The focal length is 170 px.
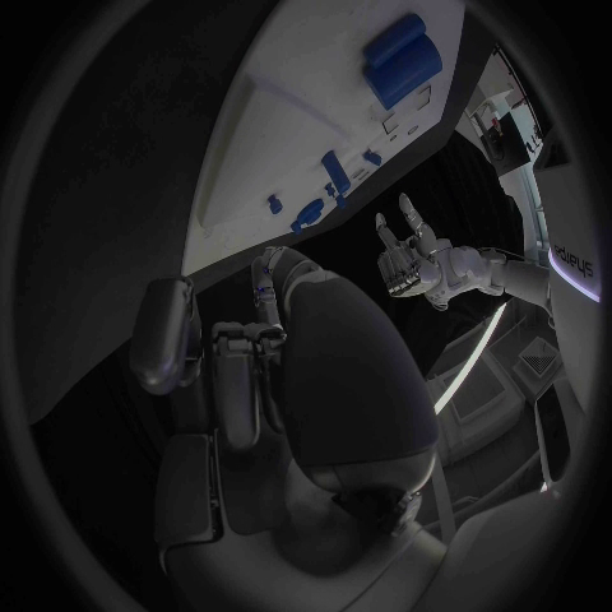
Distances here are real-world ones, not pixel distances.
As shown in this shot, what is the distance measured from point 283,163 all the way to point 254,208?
51mm

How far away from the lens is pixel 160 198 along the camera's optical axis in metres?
0.092

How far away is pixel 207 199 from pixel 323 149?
11.6cm

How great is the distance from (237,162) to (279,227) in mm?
221

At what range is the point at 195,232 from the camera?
0.490 feet

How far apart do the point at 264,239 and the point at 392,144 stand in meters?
0.274

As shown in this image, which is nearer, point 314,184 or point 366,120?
point 366,120

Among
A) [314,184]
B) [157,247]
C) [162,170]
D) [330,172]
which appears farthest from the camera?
[314,184]

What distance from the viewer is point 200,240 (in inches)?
6.62

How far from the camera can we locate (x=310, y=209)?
0.992 ft

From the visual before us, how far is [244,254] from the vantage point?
0.322 metres

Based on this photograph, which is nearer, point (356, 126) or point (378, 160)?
point (356, 126)

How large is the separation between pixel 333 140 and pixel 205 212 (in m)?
0.131

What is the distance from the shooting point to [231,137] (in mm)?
77

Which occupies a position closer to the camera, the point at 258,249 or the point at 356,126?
the point at 356,126

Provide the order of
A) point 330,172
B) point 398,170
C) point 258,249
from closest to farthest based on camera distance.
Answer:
1. point 330,172
2. point 258,249
3. point 398,170

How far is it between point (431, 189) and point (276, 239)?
1.503 meters

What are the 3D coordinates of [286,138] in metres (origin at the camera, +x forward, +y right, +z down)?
(0.104, -0.011, -0.099)

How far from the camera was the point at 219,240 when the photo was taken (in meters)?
0.200

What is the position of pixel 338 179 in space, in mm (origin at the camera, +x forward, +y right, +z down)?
(158, 39, -105)

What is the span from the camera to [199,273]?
24.7cm

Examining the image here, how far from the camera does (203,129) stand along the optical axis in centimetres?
7.6

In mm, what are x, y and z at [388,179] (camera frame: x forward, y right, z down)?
(503, 311, -358)
